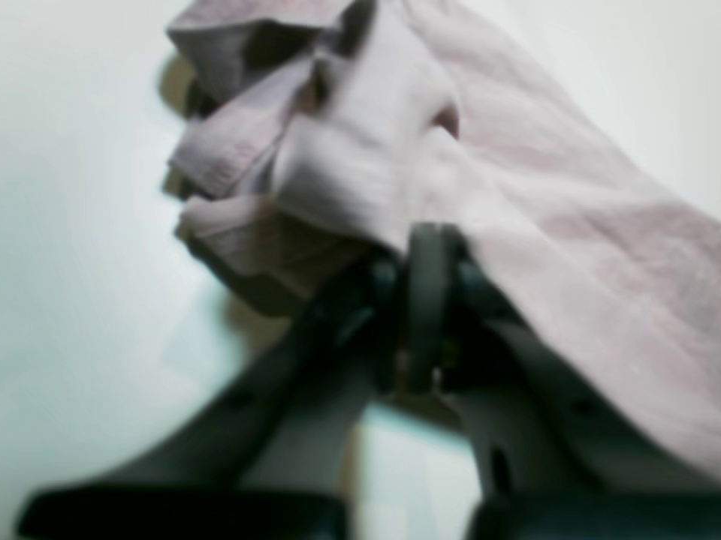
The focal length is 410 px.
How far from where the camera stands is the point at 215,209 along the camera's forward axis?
4.98 inches

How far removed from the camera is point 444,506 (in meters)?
0.154

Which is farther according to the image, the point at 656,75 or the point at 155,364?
the point at 656,75

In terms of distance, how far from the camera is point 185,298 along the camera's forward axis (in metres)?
0.141

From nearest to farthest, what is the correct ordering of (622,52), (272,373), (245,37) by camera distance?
(272,373) < (245,37) < (622,52)

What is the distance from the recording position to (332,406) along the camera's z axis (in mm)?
82

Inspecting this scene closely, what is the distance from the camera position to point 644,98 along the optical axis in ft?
0.785

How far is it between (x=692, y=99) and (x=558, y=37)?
12.7 cm

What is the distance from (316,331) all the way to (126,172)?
0.101 metres

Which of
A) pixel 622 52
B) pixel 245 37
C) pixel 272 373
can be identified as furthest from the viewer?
pixel 622 52

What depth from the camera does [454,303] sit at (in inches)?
3.72

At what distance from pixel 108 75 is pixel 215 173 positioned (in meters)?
0.059

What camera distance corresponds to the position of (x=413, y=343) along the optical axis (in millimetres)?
98

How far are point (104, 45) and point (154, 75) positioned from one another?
1.7cm

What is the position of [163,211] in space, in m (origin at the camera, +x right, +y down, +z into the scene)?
(-0.064, -0.019, 0.144)

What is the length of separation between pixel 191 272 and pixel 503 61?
15.0 centimetres

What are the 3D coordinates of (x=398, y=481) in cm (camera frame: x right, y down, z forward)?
(1.5, 7.9, 15.1)

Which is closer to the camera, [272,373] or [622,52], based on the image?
[272,373]

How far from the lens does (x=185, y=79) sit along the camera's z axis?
0.155 m

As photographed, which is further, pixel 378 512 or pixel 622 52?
pixel 622 52

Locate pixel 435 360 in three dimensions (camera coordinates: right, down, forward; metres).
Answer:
(0.019, 0.022, 0.099)

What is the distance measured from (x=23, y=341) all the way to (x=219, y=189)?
0.070 metres

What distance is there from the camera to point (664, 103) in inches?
9.69
